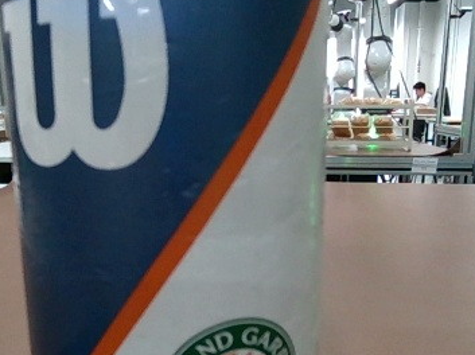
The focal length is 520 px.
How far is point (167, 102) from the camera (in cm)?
9.4
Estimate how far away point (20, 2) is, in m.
0.096
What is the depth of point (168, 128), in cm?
9.5
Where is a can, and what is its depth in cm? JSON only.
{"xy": [164, 27], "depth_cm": 9.1}
